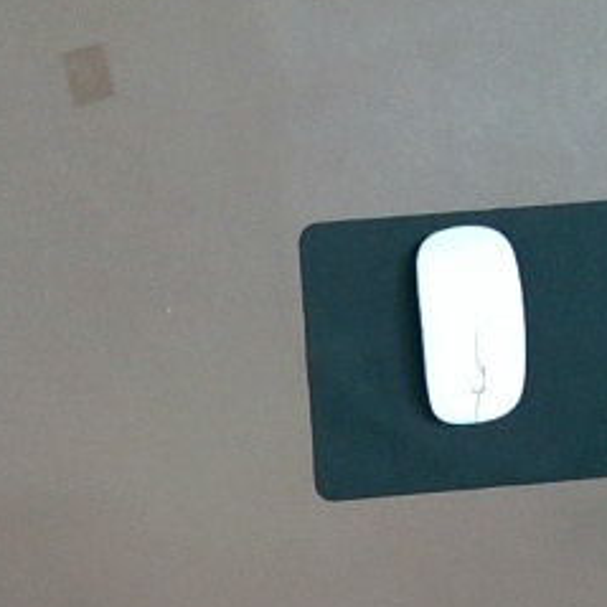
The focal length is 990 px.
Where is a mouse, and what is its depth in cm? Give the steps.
Location: (473, 321)
Edges: (471, 227), (471, 422)
Size in pixels = 422 − 227 = 195 px
True size ≈ 11.2 cm
Depth = focal length × true size / size in pixels = 990 × 11.2 / 195 = 56.9 cm
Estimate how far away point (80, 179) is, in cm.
55.3
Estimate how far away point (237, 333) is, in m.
0.570
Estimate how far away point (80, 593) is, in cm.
59.5
